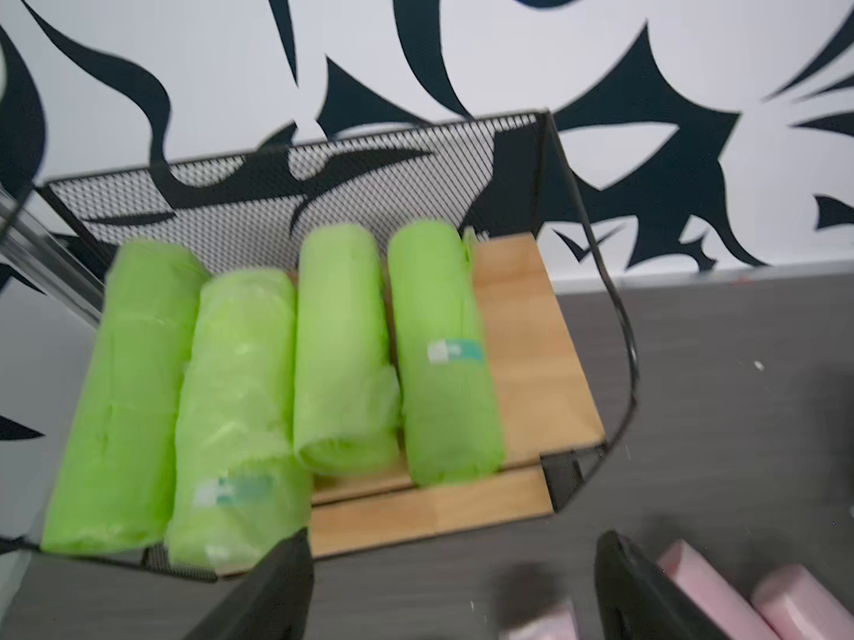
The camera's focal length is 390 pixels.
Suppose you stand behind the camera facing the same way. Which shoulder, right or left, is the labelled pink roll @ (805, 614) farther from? Left.
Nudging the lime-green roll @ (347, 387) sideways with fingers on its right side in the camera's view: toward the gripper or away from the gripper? Away from the gripper.
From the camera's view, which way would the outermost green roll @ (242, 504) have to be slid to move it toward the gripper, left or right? Right.
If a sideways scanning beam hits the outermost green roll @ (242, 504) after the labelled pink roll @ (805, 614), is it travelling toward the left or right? Left.
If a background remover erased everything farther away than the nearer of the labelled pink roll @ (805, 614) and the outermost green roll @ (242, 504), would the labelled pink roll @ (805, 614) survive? No.
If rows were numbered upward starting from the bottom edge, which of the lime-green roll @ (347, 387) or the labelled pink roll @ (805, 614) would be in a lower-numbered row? The labelled pink roll.
